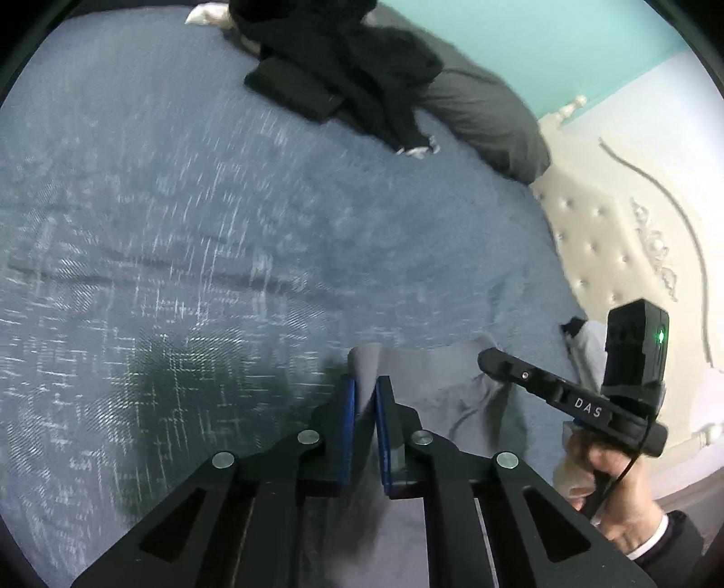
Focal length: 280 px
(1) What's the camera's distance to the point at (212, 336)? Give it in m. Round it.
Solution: 0.12 m.
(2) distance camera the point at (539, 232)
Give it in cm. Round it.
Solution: 78 cm.
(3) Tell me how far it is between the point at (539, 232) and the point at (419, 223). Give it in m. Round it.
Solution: 0.73 m.
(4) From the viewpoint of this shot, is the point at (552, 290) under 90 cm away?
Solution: Yes.
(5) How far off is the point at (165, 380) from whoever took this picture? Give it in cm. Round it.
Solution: 10 cm.
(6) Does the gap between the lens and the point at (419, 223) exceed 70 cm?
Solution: No.
